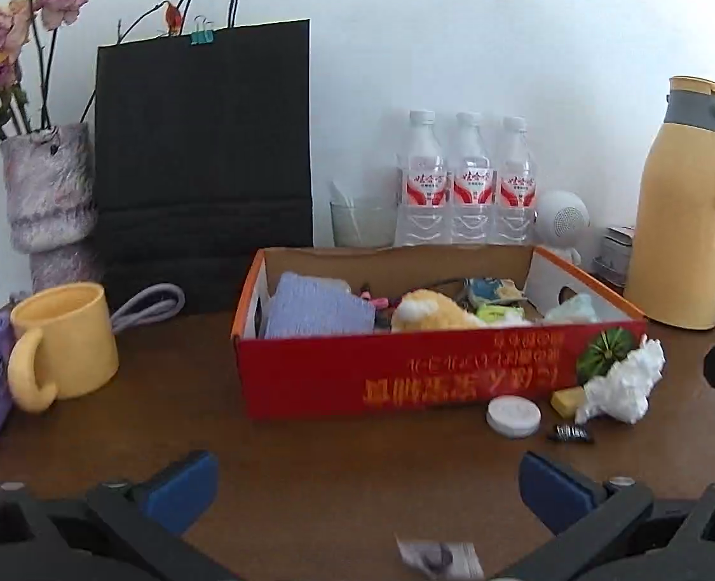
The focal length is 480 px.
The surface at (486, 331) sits 32.7cm from the camera.
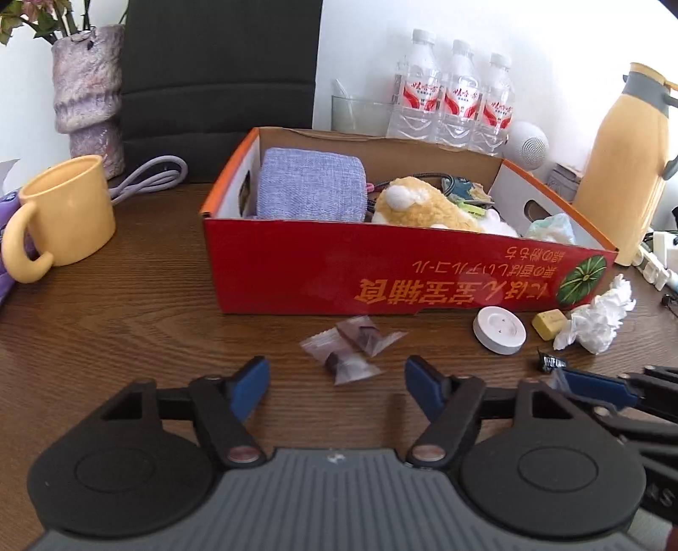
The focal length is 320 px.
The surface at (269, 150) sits 29.3cm from the camera.
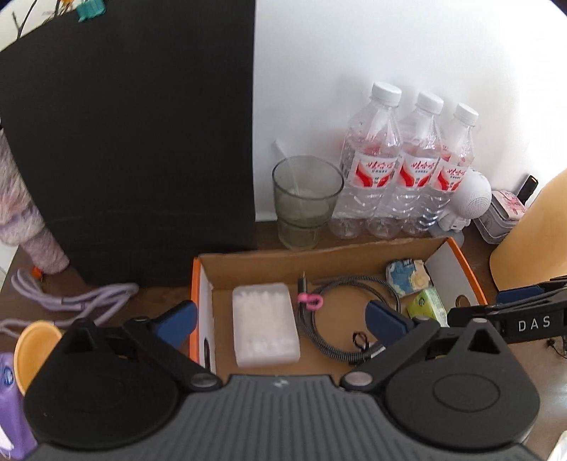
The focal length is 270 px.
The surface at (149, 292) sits 31.1cm from the camera.
